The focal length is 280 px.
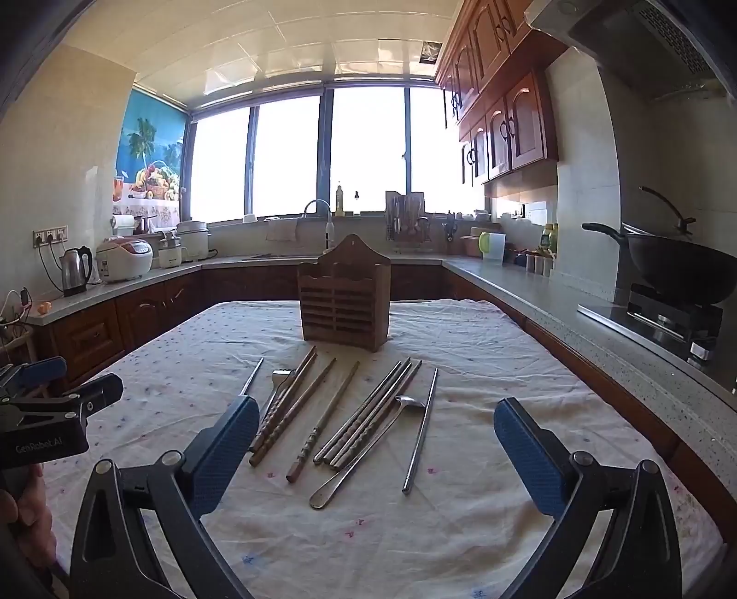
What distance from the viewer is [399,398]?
30.3 centimetres

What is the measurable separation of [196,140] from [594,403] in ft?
10.19

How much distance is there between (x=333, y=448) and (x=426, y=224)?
1713mm

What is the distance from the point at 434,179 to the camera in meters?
2.02

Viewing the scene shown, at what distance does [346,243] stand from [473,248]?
56.48 inches

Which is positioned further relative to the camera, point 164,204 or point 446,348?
point 164,204

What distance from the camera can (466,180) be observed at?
5.772 feet

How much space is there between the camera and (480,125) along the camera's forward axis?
133.6cm

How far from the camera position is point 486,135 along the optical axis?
1.30 m

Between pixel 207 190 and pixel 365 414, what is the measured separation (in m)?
2.63

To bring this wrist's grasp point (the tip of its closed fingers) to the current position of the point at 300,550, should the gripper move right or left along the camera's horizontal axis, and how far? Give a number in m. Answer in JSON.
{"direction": "left", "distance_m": 0.049}

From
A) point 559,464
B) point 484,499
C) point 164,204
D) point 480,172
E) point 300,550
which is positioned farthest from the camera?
point 164,204

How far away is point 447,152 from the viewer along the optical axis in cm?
195.5

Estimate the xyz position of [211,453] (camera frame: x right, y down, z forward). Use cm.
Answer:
(-4.7, 4.0, 6.5)

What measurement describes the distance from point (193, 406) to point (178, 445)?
0.07 meters

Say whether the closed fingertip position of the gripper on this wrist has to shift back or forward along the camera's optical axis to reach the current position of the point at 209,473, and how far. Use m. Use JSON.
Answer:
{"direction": "back", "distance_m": 0.067}

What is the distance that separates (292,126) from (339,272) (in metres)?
2.21

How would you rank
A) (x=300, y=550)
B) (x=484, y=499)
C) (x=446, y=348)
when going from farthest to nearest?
(x=446, y=348), (x=484, y=499), (x=300, y=550)

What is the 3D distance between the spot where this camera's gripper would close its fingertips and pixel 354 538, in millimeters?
114

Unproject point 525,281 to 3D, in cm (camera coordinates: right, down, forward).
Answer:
(50.4, -11.7, 85.1)

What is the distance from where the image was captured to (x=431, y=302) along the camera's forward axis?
28.97 inches

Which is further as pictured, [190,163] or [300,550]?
[190,163]

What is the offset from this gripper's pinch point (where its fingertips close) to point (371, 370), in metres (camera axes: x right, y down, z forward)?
(-0.005, 0.039, 0.264)

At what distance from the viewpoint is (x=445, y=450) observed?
0.23 metres

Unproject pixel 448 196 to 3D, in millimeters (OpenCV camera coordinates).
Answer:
(580, -947, 2039)

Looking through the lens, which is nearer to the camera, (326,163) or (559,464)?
(559,464)

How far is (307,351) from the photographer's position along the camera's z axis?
45.5cm
